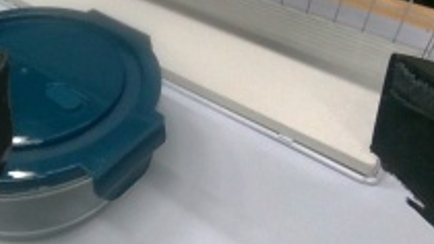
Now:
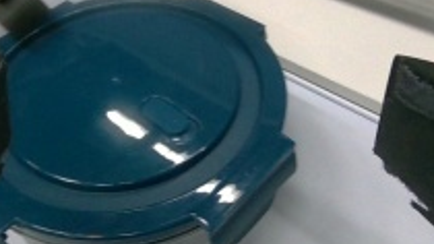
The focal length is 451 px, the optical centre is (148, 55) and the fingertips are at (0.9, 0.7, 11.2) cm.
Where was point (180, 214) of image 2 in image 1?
[70, 163]
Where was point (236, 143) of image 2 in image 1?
[119, 117]
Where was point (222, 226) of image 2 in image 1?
[103, 173]
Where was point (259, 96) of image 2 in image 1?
[140, 86]
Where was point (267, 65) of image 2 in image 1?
[149, 65]
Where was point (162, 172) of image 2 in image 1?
[57, 136]
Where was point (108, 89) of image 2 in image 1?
[17, 77]
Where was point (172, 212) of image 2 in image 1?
[63, 162]
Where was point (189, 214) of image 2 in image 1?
[76, 163]
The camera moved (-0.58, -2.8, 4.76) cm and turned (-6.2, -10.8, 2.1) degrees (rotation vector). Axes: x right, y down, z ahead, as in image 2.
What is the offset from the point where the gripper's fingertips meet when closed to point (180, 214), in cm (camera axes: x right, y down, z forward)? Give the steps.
In image 1: (70, 163)
Lens distortion: small
Corrected for the turn = (70, 163) rotated by (6.2, 10.8, -2.1) degrees = (159, 112)
Parallax in y = 112 - 214 = -102 px
Pixels from centre = 112 - 55 = 57 px
Depth = (focal length * move down - pixels from centre * move ahead) / parallax = (451 * (-2.8) - 57 * 4.76) / (-102) = (-1262.8 - 271.32) / (-102) = -1534.12 / (-102) = 15.0 cm
Right of the camera = (x - centre x) * depth / focal length = (180 - 148) * 15.0 / 451 = 1.1 cm
Down from the camera = (y - centre y) * depth / focal length = (214 - 55) * 15.0 / 451 = 5.3 cm
From the fingertips = (right, down, depth) - fingertips = (1.1, 5.3, 15.0) - (0.9, 0.7, 11.2) = (0.2, 4.6, 3.8) cm
Between the fingers? no
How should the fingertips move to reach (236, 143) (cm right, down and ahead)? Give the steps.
In image 1: (119, 117)
Lens distortion: small
Corrected for the turn = (119, 117) rotated by (6.2, 10.8, -2.1) degrees = (206, 67)
Parallax in y = 67 - 143 = -76 px
Pixels from centre = 67 - 55 = 12 px
Depth = (focal length * move down - pixels from centre * move ahead) / parallax = (451 * (-2.8) - 12 * 4.76) / (-76) = (-1262.8 - 57.12) / (-76) = -1319.92 / (-76) = 17.4 cm
Right of the camera = (x - centre x) * depth / focal length = (236 - 148) * 17.4 / 451 = 3.4 cm
Down from the camera = (y - centre y) * depth / focal length = (143 - 55) * 17.4 / 451 = 3.4 cm
From the fingertips = (right, down, depth) - fingertips = (3.4, 3.4, 17.4) - (0.9, 0.7, 11.2) = (2.5, 2.7, 6.2) cm
Between the fingers? no
